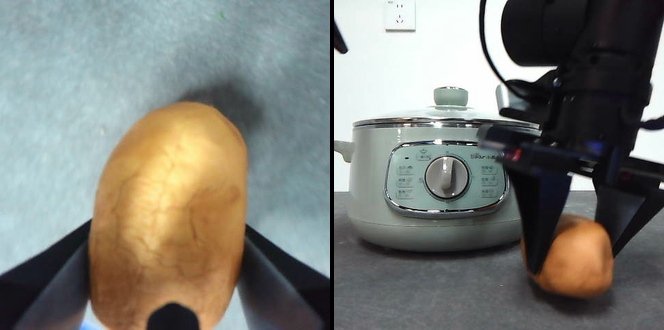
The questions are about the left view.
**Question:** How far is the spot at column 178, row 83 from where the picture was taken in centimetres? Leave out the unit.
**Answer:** 13.9

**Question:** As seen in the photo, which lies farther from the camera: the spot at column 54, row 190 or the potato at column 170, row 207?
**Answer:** spot at column 54, row 190

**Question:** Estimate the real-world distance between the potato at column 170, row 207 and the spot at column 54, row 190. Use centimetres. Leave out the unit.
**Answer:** 9.7

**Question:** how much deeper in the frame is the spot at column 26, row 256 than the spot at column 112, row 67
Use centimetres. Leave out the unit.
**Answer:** 3.2

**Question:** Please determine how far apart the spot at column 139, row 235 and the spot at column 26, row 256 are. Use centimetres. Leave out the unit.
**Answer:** 11.8

